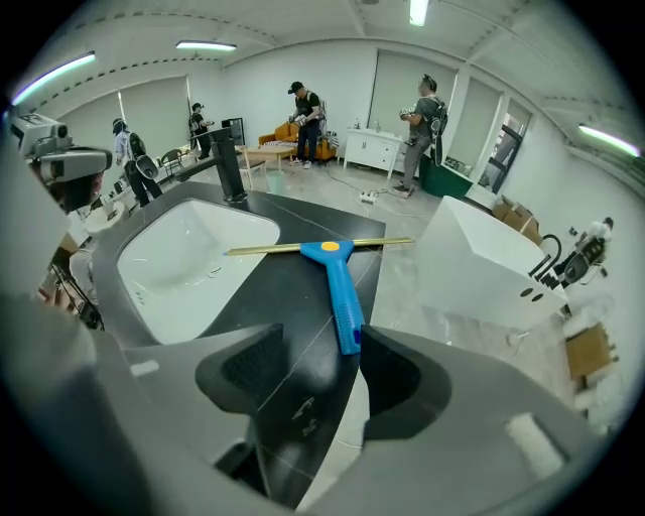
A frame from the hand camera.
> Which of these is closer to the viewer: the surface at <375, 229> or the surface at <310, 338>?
the surface at <310, 338>
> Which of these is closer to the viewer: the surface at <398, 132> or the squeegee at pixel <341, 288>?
the squeegee at pixel <341, 288>
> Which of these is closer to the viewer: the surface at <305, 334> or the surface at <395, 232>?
the surface at <305, 334>
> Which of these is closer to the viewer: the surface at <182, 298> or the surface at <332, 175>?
the surface at <182, 298>
